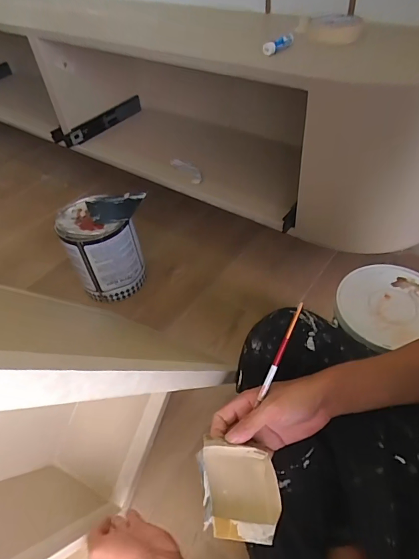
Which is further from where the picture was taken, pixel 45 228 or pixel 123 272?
pixel 45 228

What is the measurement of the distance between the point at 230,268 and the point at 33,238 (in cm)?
59.6

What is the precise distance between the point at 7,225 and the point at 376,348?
1.179 m

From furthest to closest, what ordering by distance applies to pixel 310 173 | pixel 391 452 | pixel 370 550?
pixel 310 173, pixel 391 452, pixel 370 550

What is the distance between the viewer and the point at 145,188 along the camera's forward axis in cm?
109.6

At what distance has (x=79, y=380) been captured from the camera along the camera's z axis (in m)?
0.232

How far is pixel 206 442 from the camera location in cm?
42.6

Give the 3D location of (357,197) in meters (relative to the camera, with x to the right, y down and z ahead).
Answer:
(0.259, -0.143, 0.666)

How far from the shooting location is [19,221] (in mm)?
1243

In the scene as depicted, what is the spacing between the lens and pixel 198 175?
92.1 cm

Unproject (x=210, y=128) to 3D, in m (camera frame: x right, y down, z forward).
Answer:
(0.002, -0.420, 1.054)

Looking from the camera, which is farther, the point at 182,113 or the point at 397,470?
the point at 182,113

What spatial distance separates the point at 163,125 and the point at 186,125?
0.071 meters

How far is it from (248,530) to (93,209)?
0.695 metres

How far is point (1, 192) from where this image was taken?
1.291 m

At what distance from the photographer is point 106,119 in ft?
3.657

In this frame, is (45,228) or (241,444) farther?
(45,228)

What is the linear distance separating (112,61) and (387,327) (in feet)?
2.868

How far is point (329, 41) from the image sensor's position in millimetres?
644

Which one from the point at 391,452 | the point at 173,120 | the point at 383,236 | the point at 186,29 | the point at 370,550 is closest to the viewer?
the point at 370,550

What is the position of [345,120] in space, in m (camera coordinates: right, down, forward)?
(0.204, -0.240, 0.569)

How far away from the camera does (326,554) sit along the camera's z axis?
1.651 feet

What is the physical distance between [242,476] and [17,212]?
114.6cm
